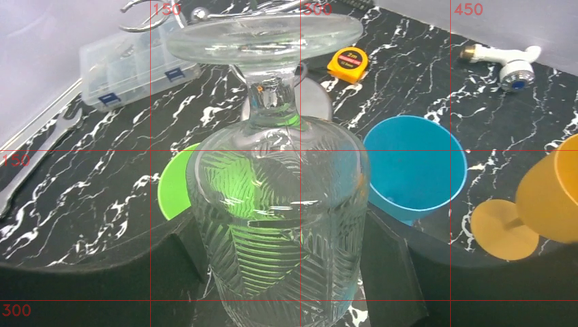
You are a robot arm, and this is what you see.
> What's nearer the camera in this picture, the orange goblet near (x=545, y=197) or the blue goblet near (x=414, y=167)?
orange goblet
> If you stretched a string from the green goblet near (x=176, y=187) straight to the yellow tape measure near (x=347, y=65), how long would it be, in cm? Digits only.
33.2
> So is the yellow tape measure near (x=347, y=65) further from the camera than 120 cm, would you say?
no
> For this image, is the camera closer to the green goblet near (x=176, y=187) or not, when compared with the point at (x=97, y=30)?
yes
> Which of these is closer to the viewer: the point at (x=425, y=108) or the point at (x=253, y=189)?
point at (x=253, y=189)
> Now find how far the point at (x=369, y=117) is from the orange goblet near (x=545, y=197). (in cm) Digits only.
25.1
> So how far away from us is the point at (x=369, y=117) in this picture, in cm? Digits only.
44.9
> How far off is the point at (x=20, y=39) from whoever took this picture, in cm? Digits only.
52.7
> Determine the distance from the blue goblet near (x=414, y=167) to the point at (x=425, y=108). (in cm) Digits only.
18.7
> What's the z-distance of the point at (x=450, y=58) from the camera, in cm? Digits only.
47.4
